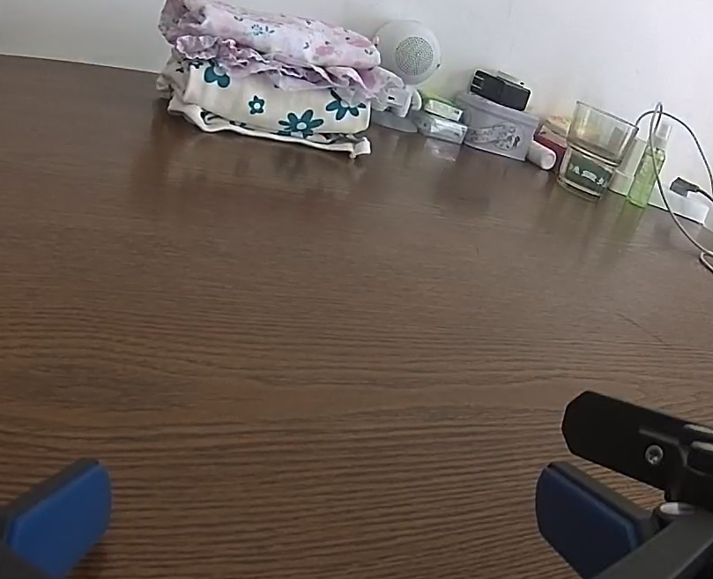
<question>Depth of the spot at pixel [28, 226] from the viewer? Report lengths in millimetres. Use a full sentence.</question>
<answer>Looking through the camera, the spot at pixel [28, 226] is about 277 millimeters away.</answer>
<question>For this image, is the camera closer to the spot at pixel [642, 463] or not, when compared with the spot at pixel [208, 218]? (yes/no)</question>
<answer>Yes</answer>
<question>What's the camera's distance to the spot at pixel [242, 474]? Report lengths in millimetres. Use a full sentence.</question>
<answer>The depth at the spot at pixel [242, 474] is 184 millimeters.</answer>
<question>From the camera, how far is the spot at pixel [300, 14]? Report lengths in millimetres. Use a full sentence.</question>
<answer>Judging by eye, the spot at pixel [300, 14] is 725 millimeters from the camera.</answer>
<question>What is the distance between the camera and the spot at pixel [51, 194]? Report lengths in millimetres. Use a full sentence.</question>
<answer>The distance between the camera and the spot at pixel [51, 194] comes out to 316 millimeters.</answer>
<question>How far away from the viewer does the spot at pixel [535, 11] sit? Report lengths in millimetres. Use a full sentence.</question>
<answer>In camera coordinates, the spot at pixel [535, 11] has a depth of 832 millimeters.</answer>
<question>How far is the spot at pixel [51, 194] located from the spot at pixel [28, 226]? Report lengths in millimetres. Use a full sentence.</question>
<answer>distance from the spot at pixel [51, 194] to the spot at pixel [28, 226] is roughly 44 millimeters</answer>
